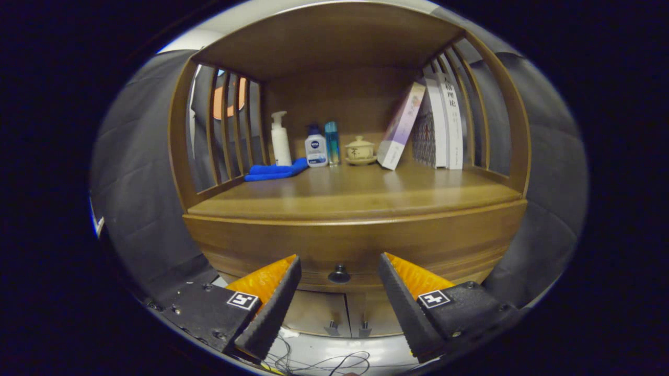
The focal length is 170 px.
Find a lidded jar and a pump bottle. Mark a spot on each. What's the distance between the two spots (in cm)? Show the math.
Lidded jar: at (360, 150), depth ~ 40.8 cm
Pump bottle: at (280, 140), depth ~ 42.7 cm
Offset in the image plane ~ 21.7 cm
Depth offset = 42.7 - 40.8 = 1.9 cm
Total distance = sqrt(offset in the image plane**2 + depth offset**2) = sqrt(21.7**2 + 1.9**2) = 21.8 cm
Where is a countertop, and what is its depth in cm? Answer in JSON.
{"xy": [355, 195], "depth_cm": 21.4}
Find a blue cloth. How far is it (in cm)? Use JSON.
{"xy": [276, 171], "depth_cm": 37.9}
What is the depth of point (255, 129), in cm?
45.9
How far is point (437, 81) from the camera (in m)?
0.25
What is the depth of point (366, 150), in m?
0.41
